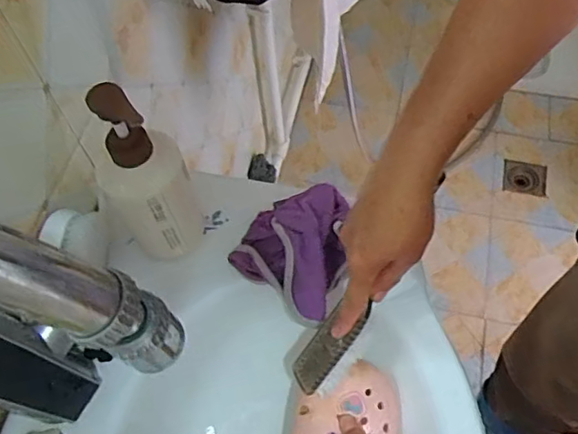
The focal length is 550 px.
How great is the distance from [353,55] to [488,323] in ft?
3.057

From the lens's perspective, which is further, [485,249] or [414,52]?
[414,52]

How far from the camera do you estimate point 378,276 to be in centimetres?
43.7

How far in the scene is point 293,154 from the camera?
1.594 m

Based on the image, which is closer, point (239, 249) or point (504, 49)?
point (504, 49)

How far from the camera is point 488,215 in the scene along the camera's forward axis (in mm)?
1452

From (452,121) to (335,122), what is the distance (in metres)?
1.256

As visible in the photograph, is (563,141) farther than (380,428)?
Yes

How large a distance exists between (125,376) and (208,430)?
113mm

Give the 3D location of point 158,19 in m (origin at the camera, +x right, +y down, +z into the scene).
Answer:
(-0.158, -0.240, 0.661)

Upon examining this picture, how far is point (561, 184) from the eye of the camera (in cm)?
149.5

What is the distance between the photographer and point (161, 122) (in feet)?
2.372

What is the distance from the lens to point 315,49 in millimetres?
868

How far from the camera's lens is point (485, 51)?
35.3cm

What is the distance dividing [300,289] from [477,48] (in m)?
0.279

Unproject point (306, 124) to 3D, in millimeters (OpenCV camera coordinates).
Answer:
(52, -269, 1579)

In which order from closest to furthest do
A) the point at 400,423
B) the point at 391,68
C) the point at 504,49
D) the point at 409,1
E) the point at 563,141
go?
1. the point at 504,49
2. the point at 400,423
3. the point at 563,141
4. the point at 391,68
5. the point at 409,1

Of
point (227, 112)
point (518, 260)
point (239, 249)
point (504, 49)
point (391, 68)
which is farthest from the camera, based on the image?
point (391, 68)

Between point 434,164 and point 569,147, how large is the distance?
4.453 ft

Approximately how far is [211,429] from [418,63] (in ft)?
4.808

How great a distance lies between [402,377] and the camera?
0.516m

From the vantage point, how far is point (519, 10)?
0.343m

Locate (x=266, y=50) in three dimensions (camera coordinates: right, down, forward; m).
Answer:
(-0.046, -0.336, 1.106)
